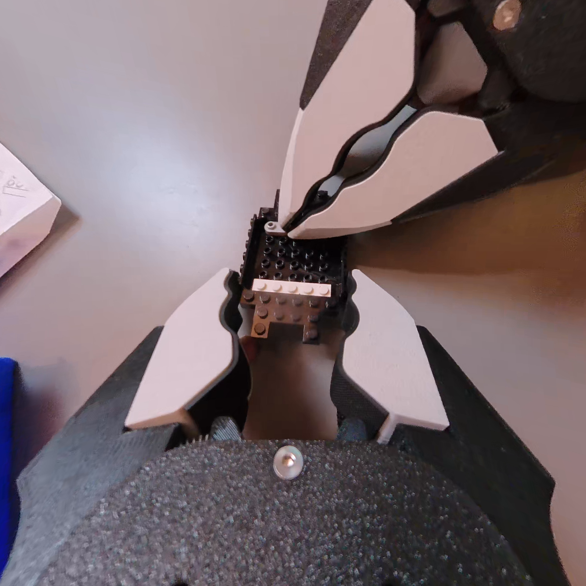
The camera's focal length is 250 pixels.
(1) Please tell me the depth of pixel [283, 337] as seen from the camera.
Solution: Depth: 6 inches.
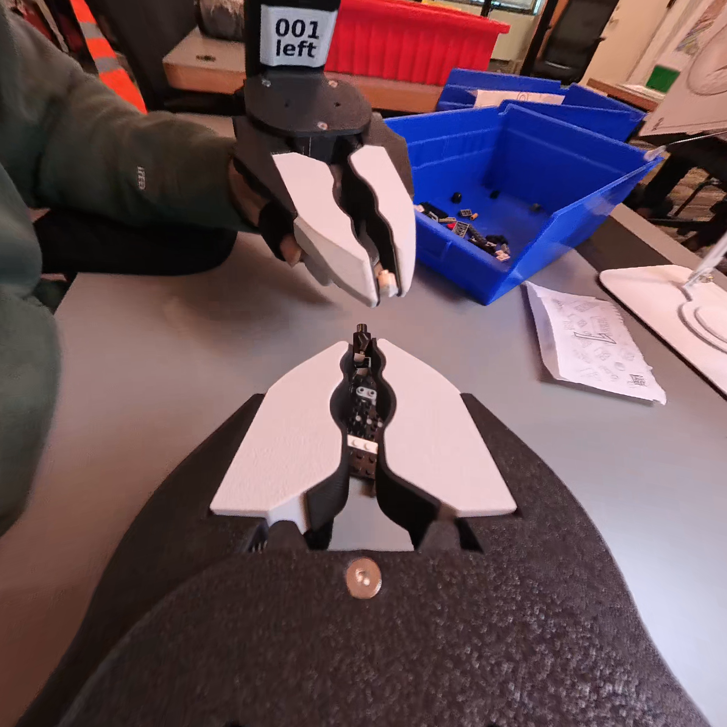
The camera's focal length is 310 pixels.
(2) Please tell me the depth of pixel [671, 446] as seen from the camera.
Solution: Depth: 9 inches.
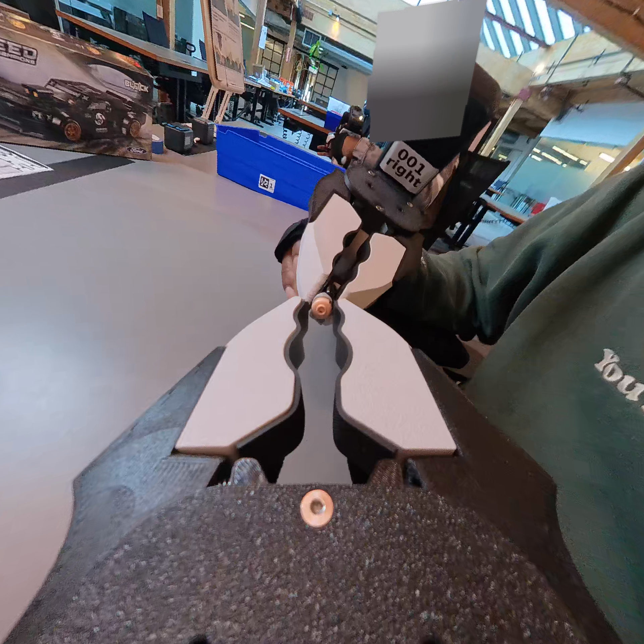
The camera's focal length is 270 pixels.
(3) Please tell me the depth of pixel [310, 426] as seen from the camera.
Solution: Depth: 9 inches.
